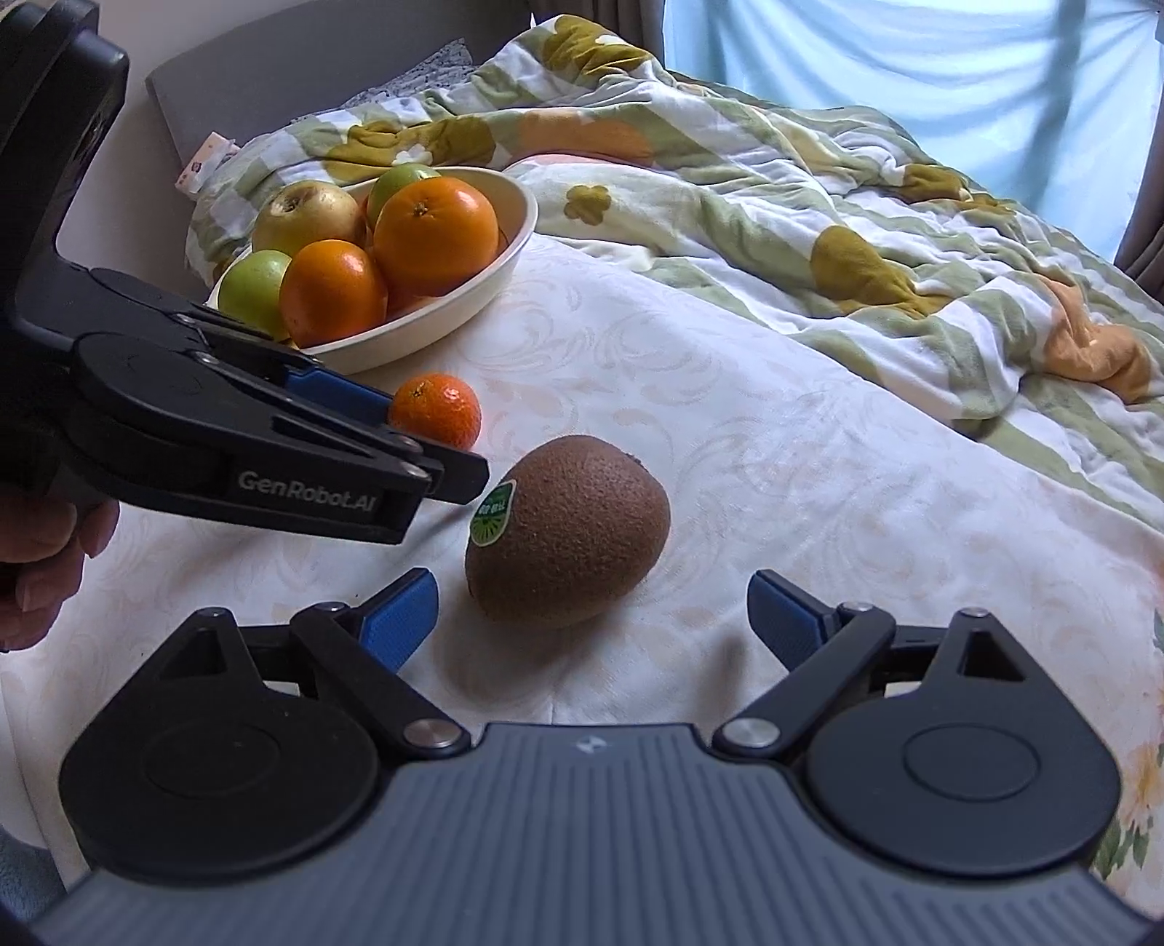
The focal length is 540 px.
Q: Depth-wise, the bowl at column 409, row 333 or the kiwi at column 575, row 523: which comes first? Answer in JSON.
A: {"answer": "kiwi"}
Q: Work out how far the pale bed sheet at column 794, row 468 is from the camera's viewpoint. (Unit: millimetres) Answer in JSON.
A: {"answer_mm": 188}
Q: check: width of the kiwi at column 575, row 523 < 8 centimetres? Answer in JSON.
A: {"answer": true}
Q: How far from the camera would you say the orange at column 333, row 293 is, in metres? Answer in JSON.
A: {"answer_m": 0.202}
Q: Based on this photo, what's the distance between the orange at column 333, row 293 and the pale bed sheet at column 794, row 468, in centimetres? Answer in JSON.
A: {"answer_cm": 19.5}
